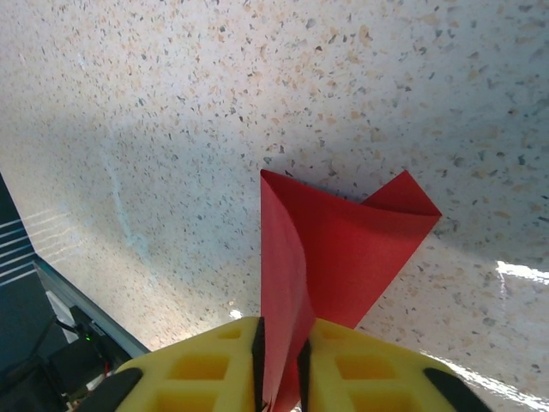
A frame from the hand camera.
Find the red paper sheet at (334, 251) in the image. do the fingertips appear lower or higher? lower
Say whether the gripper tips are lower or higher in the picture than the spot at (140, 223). lower
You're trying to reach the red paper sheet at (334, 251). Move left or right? right
